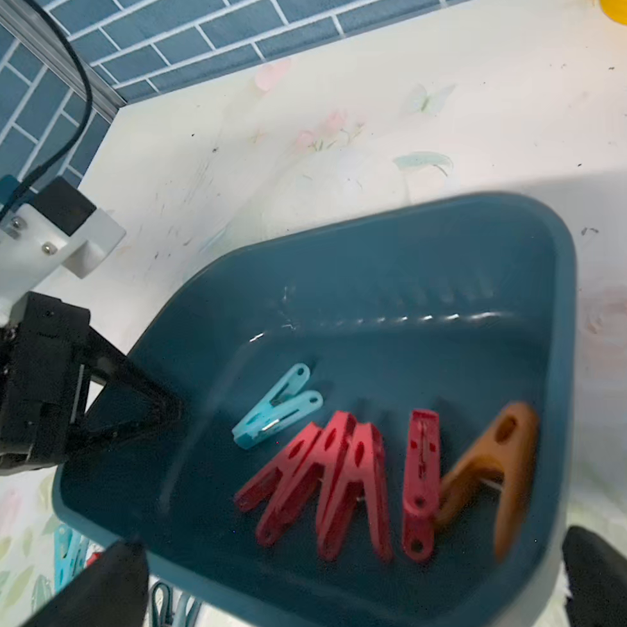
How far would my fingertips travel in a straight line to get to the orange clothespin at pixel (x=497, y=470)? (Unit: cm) around 10.0 cm
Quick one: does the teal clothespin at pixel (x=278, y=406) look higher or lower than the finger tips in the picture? higher
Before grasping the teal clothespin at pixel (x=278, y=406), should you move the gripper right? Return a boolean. false
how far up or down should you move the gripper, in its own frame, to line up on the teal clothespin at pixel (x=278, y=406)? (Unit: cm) down 8.0 cm
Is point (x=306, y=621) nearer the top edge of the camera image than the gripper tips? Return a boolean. false
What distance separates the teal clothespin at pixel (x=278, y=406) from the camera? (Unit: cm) around 26.2 cm
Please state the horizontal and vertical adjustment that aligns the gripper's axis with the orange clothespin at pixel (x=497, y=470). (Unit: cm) right 6.1 cm and down 4.5 cm
